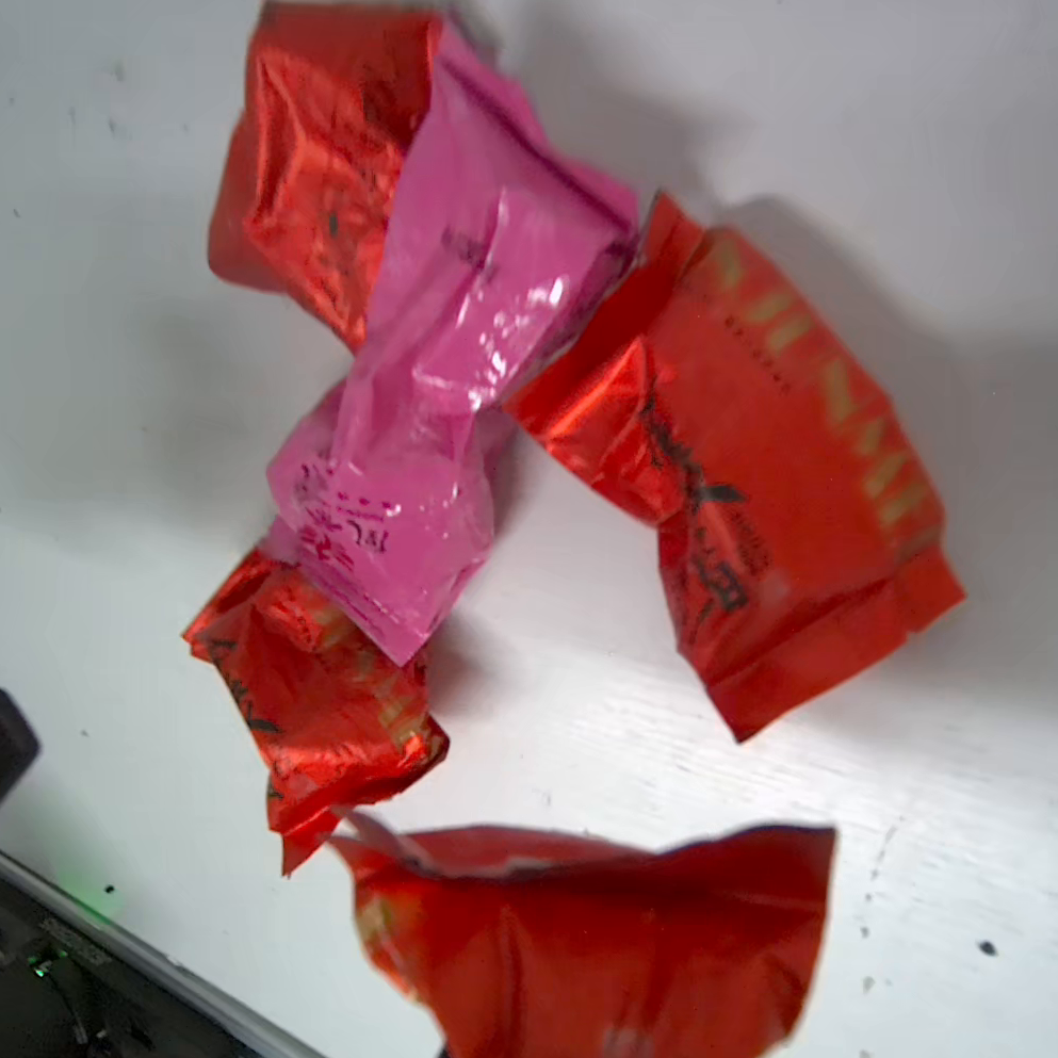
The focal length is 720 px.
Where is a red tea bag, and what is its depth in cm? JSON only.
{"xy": [709, 403], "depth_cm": 12.7}
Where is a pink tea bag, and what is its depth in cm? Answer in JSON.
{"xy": [509, 234], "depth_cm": 13.3}
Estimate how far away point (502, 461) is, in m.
0.18
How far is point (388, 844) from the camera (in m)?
0.08
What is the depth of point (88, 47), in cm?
21.9
